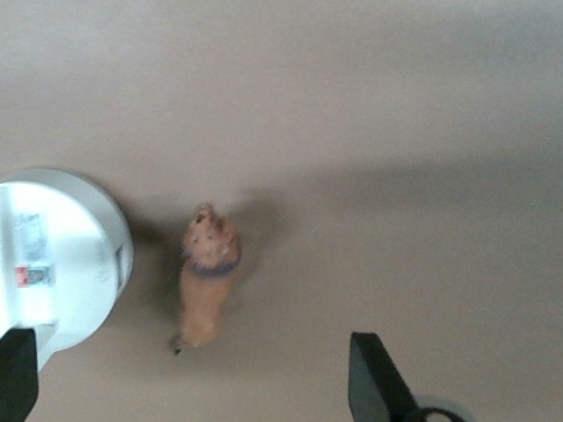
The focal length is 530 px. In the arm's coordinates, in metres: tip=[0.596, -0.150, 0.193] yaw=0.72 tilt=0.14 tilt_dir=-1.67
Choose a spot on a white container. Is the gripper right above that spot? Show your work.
White container: at (36, 252)
Going straight down, the gripper lands at: (232, 231)
Gap right in the image ~ -0.130 m
Gap up in the image ~ -0.027 m
Image right, in the arm's axes = (cos(yaw), sin(yaw)) = (cos(0.72), sin(0.72)) = (0.752, 0.659)
Image up, in the arm's axes = (-sin(yaw), cos(yaw)) = (-0.659, 0.752)
Move = gap right * image right + gap up * image up = -0.130 * (0.752, 0.659) + (-0.027) * (-0.659, 0.752) = (-0.080, -0.106) m
Goal = tip + move = (0.596, -0.150) + (-0.080, -0.106) = (0.516, -0.256) m
Length of the move = sqrt((-0.080)**2 + (-0.106)**2) = 0.133 m
Lined up (within 0.02 m)? 0.133 >= 0.02, so no
